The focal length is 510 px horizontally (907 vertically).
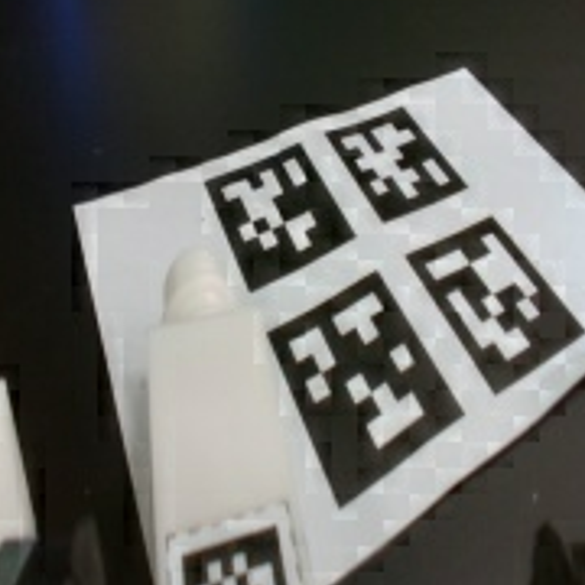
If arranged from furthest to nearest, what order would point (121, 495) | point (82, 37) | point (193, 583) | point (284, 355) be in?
point (82, 37)
point (284, 355)
point (121, 495)
point (193, 583)

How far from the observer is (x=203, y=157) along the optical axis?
23.2cm

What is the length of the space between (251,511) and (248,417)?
16 millimetres

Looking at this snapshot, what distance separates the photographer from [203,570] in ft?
0.333

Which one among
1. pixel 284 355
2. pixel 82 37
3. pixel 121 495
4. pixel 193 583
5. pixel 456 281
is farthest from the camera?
pixel 82 37

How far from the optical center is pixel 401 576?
0.454ft

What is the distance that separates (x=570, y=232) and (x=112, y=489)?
0.192 m

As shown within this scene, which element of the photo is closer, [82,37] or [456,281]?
[456,281]

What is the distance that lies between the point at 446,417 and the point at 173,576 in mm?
99

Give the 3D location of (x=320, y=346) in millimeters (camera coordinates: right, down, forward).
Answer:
(10, 11, 178)

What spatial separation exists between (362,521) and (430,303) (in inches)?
2.62

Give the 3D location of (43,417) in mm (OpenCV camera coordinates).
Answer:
(-76, 22, 156)

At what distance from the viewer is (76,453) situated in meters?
0.151

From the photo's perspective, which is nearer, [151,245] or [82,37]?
[151,245]

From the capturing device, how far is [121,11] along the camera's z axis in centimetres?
30.6

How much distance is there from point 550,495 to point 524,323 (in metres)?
0.046

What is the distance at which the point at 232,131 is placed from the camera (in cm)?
24.6

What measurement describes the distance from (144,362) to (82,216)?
5.9cm

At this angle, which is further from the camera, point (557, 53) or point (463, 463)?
point (557, 53)

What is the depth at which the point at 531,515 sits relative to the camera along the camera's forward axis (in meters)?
0.151

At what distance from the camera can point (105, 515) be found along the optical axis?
0.141 metres

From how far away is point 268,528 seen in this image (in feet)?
0.351

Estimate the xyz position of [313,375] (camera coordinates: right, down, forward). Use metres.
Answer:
(0.007, 0.016, 0.172)
